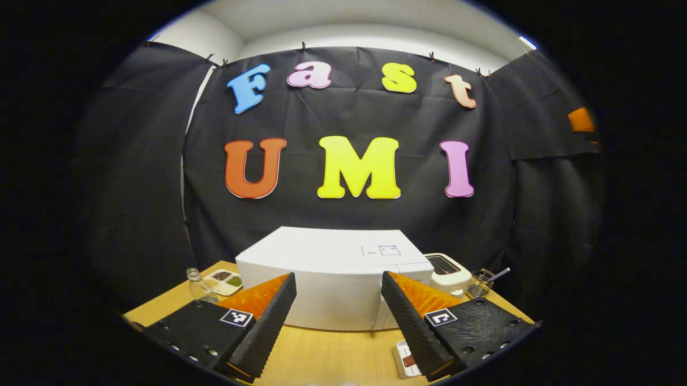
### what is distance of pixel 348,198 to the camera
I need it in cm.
Pixel 348,198 sits about 72.1 cm away.

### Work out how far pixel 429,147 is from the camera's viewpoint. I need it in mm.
705 mm, roughly.

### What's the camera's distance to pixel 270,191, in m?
0.693 m or so.

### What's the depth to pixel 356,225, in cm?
The depth is 71.8 cm.

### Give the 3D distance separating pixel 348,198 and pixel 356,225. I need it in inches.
5.1 in or so.

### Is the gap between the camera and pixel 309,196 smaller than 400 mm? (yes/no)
No

